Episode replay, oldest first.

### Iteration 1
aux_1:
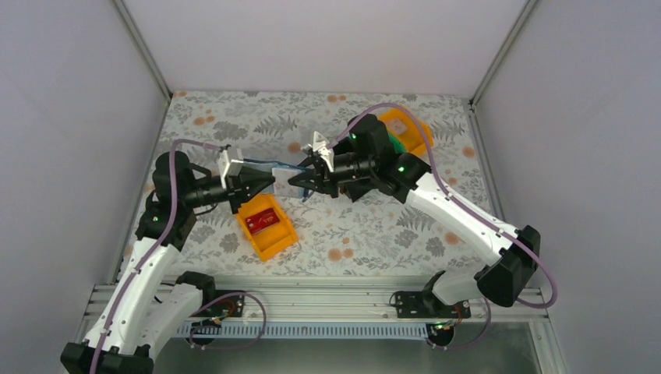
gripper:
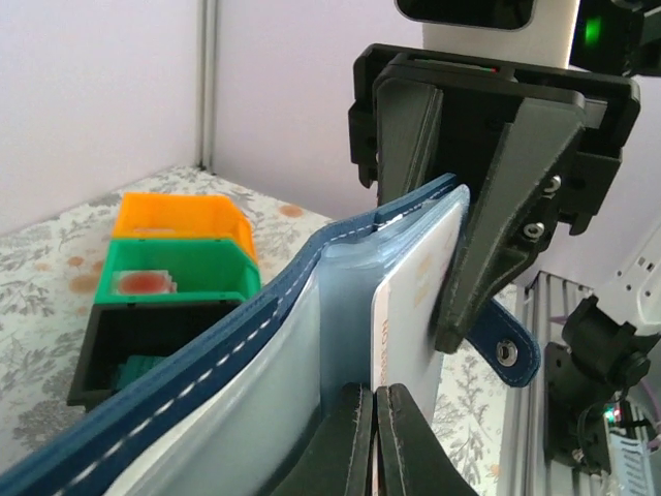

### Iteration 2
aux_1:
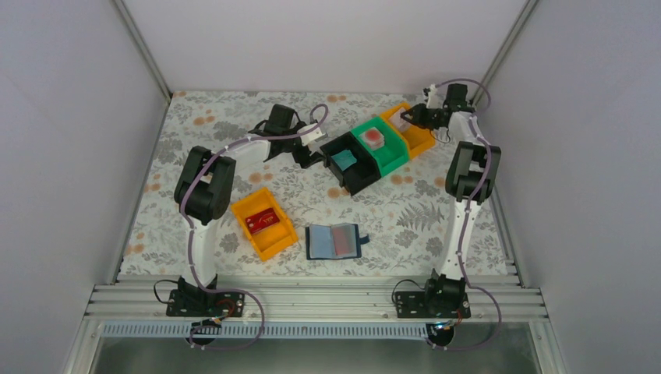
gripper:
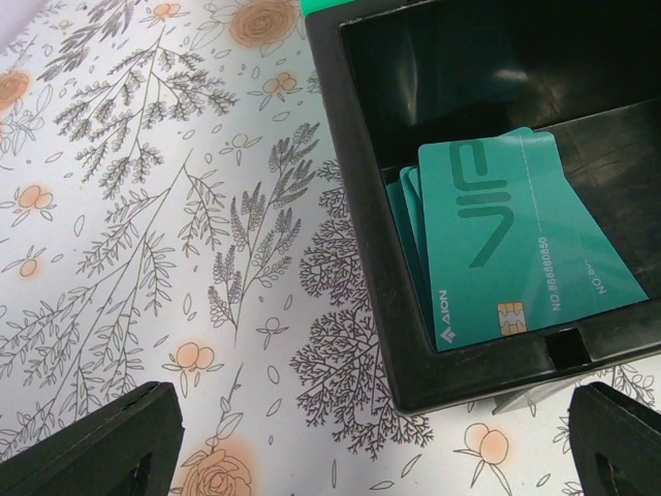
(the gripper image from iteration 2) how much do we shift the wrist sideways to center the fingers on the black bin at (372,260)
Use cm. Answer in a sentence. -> To be in line with the black bin at (372,260), the fingertips should slide 0.1 centimeters to the left.
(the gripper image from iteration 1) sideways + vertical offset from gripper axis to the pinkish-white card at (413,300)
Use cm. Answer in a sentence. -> The lateral and vertical move bringing the gripper in line with the pinkish-white card at (413,300) is 0.9 centimeters to the right and 1.5 centimeters up.
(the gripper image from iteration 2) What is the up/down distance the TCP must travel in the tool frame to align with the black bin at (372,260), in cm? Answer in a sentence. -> According to the wrist camera, the black bin at (372,260) sits relative to the claw's center line at 2.8 centimeters up.
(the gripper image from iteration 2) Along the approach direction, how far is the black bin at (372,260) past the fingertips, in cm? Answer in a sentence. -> The approach depth from the fingertips to the black bin at (372,260) is about 1.6 centimeters.
